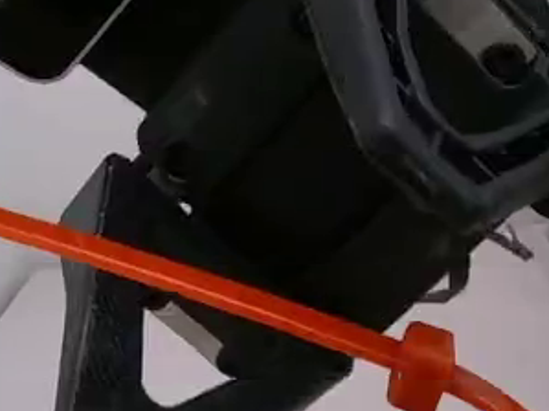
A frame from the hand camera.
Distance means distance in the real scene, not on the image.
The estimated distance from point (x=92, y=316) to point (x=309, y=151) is 65 mm.
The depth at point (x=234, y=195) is 163 mm.
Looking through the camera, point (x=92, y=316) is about 108 mm away.
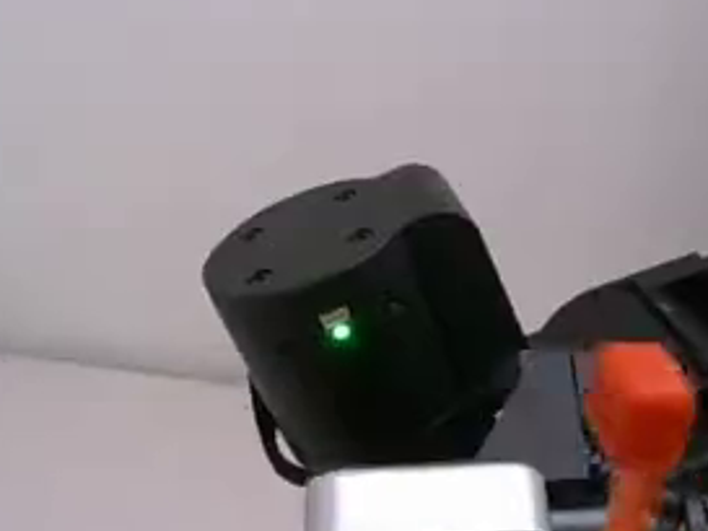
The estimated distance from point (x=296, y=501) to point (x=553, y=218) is 346 mm.
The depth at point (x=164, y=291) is 998 mm.
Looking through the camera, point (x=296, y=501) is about 861 mm away.
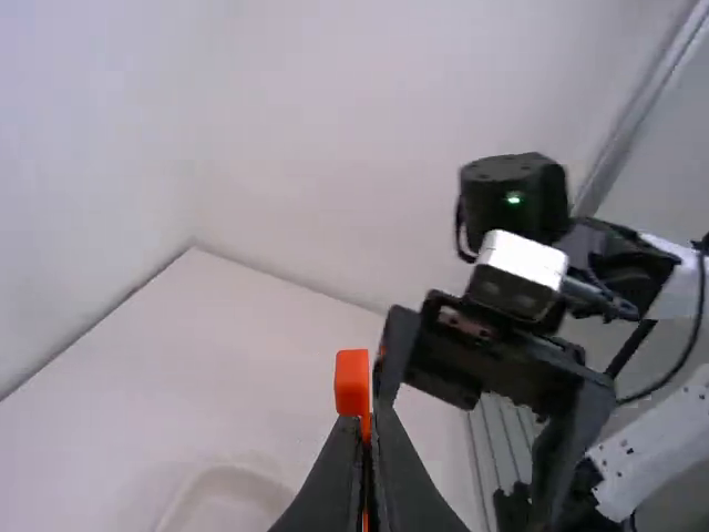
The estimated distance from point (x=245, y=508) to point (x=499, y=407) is 505 mm.
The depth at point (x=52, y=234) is 560 mm.
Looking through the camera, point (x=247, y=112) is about 892 mm away.
